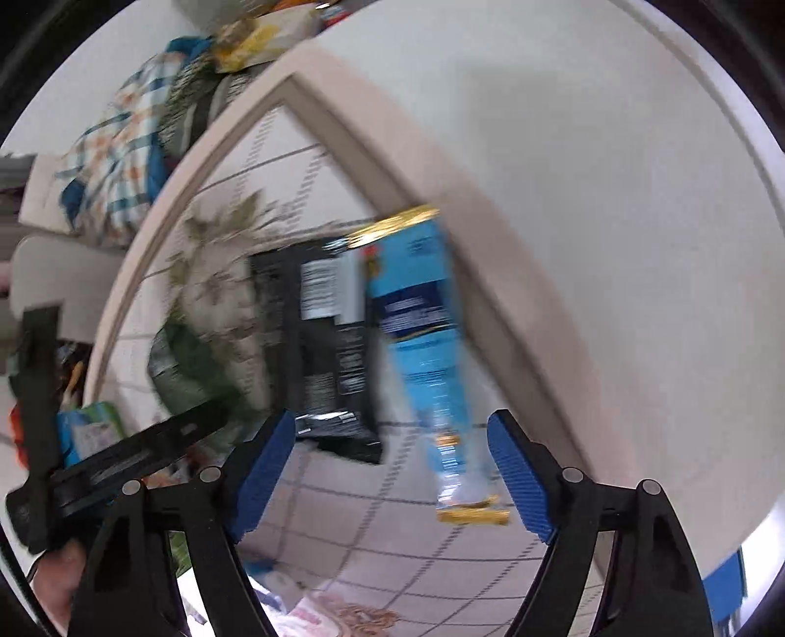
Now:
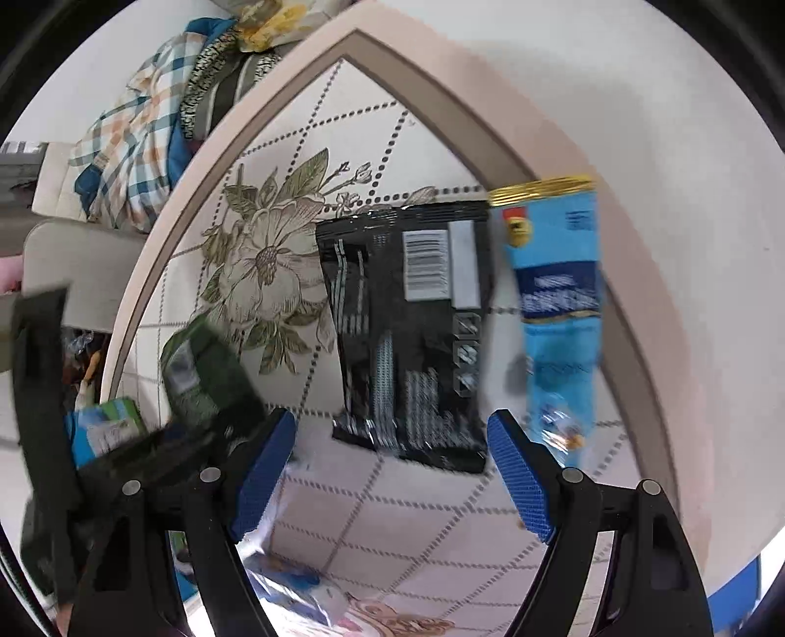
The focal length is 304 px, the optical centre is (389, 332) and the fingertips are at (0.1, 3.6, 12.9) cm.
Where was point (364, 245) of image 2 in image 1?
[280, 274]
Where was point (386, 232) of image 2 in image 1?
[294, 263]
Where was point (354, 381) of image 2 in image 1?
[279, 384]
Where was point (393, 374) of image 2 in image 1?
[304, 380]
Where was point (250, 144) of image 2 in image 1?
[204, 183]
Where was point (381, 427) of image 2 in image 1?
[300, 423]
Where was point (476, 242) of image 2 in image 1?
[359, 268]
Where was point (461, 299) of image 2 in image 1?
[348, 315]
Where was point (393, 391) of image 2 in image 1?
[304, 393]
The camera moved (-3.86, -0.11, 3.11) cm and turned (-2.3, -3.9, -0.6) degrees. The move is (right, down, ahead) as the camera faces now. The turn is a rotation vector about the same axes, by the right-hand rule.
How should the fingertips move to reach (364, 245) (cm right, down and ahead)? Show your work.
Match in image 1: (280, 274)
Lens distortion: too large to triangulate
Estimated depth ≈ 14.0 cm
Right of the camera = (x - centre x) * depth / focal length = (364 - 389) * 14.0 / 304 = -1.2 cm
Down from the camera = (y - centre y) * depth / focal length = (245 - 332) * 14.0 / 304 = -4.0 cm
From the fingertips = (right, down, depth) - fingertips = (-1.2, -4.0, 14.0) - (0.1, 3.6, 12.9) = (-1.3, -7.6, 1.1) cm
Between the fingers? no
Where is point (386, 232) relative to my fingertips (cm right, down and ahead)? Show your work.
Match in image 1: (294, 263)
Lens distortion: too large to triangulate
Estimated depth ≈ 13.5 cm
Right of the camera ≈ -0.1 cm
Down from the camera ≈ -4.6 cm
From the fingertips = (right, down, depth) - fingertips = (-0.1, -4.6, 13.5) - (0.1, 3.6, 12.9) = (-0.2, -8.2, 0.6) cm
Between the fingers? no
